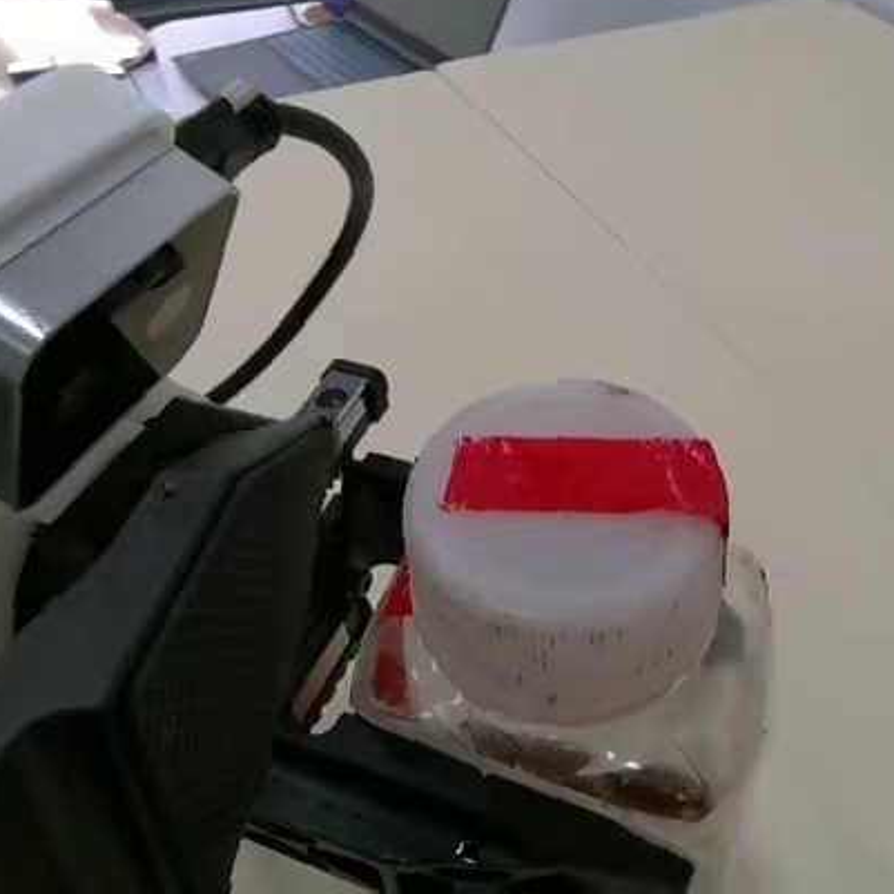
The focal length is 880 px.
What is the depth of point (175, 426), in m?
0.150
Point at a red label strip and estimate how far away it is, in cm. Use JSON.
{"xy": [594, 475], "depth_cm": 10.3}
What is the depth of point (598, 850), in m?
0.114
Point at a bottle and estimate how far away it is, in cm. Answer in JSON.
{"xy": [569, 636], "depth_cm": 9.3}
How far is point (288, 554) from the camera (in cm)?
8.6
